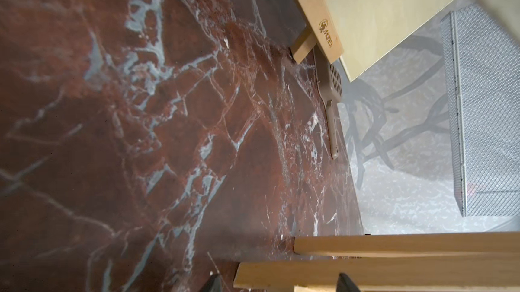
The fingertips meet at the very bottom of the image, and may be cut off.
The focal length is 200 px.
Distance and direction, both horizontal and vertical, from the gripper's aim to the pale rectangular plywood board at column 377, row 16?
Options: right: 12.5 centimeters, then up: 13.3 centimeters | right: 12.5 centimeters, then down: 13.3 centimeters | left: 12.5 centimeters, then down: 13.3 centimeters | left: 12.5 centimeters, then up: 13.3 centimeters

right: 12.5 centimeters, then up: 13.3 centimeters

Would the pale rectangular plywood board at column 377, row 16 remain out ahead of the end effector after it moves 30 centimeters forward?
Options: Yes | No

No

